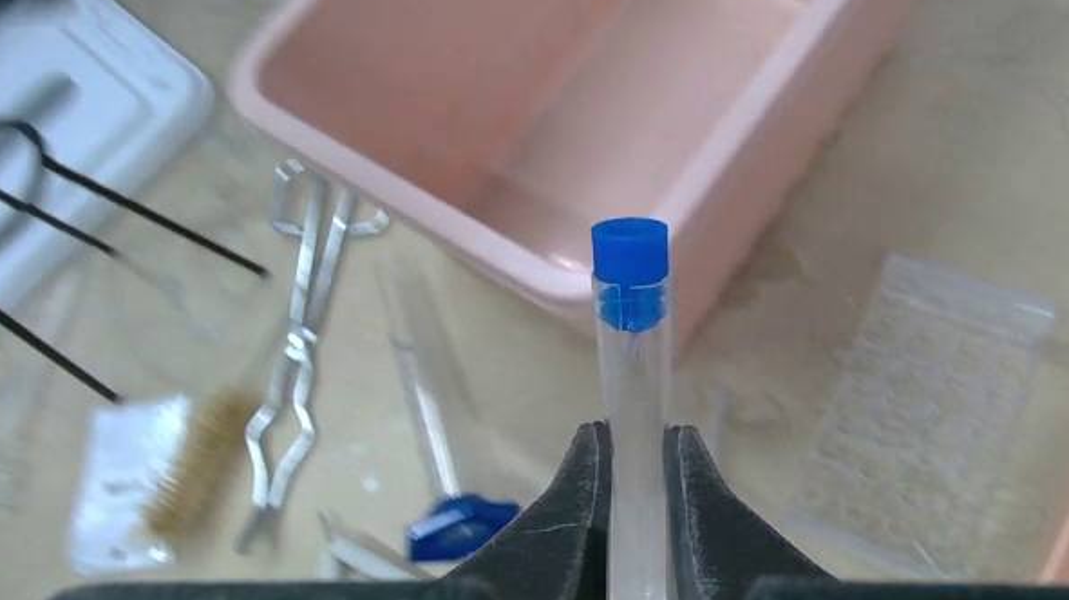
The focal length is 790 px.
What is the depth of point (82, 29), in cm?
56.1
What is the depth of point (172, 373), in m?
0.456
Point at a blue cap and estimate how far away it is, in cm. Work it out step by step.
Position in the image: (632, 264)
Opposite edges: (630, 217), (630, 331)
Span in the image = 331 - 217 = 114 px
Real span: about 1.9 cm
Distance from the camera = focal length * real span / span in the image = 790 * 1.9 / 114 = 13.2 cm
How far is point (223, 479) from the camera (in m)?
0.424
